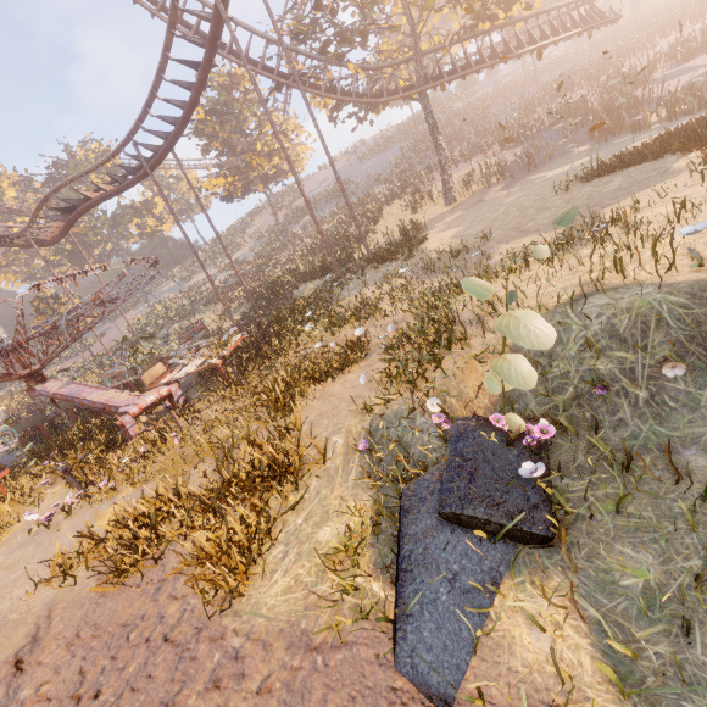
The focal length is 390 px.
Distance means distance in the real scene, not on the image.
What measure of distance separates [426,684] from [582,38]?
95.1 metres

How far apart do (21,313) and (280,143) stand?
32.4 feet

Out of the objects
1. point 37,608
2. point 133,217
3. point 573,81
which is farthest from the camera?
point 133,217

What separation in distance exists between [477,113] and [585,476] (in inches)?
2247

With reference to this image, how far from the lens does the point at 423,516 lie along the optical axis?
3.21 metres

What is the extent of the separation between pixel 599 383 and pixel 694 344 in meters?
0.84

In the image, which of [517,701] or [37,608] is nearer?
[517,701]

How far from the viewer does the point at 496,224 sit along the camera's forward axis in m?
13.2

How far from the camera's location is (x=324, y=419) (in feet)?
19.7

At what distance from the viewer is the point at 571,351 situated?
4050mm

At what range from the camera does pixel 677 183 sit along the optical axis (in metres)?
7.69

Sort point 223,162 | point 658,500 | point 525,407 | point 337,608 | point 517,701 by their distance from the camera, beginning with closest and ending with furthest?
point 517,701 < point 658,500 < point 337,608 < point 525,407 < point 223,162

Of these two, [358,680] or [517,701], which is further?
[358,680]

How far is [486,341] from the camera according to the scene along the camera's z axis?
478 cm

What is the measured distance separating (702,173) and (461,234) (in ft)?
25.6

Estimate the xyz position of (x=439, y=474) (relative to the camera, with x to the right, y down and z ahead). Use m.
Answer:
(0.80, 1.13, 3.56)

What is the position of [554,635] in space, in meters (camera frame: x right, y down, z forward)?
(1.26, 1.77, 2.34)

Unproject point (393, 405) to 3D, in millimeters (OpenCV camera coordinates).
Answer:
(516, 672, 4956)

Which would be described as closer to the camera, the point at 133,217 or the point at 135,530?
the point at 135,530

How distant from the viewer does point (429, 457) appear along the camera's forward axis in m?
4.30

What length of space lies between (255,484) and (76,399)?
8812 millimetres

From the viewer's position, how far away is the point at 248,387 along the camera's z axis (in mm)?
9013

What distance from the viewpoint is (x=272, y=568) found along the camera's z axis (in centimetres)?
397
